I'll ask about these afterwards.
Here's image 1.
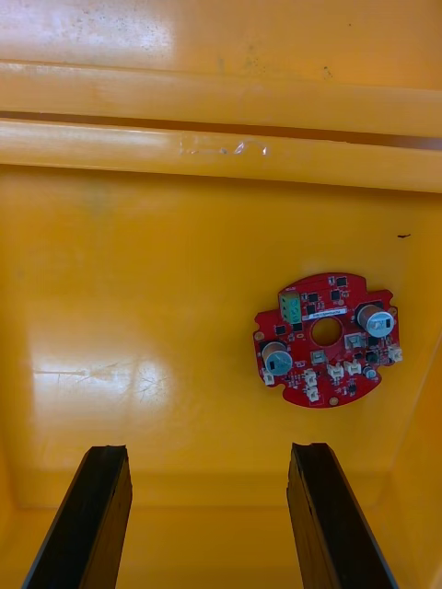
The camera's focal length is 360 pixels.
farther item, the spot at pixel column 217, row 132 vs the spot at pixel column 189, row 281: The spot at pixel column 189, row 281.
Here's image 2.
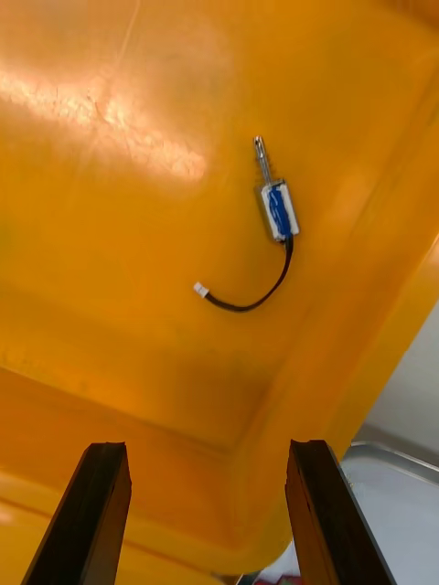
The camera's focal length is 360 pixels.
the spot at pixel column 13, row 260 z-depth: 209 millimeters.
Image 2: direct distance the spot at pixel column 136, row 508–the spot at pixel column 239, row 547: 55 millimeters.
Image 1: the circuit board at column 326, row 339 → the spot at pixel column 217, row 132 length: 155 millimeters.
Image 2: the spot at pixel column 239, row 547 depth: 178 millimeters.
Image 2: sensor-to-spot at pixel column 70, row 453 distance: 191 millimeters.
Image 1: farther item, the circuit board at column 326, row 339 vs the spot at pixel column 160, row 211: The circuit board at column 326, row 339.
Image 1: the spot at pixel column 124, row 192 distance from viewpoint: 196 millimeters.
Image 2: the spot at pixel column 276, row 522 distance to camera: 172 millimeters.
